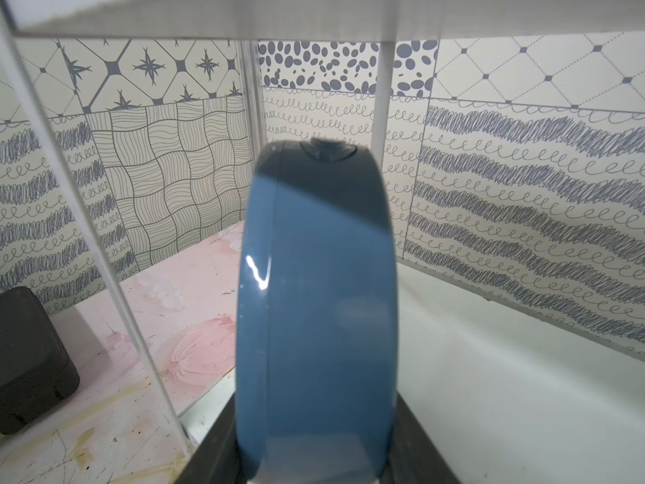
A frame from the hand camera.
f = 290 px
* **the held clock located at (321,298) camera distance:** 7 cm
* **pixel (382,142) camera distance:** 23 cm
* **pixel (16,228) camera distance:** 40 cm
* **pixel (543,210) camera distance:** 41 cm
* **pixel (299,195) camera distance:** 7 cm
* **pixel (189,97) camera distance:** 54 cm
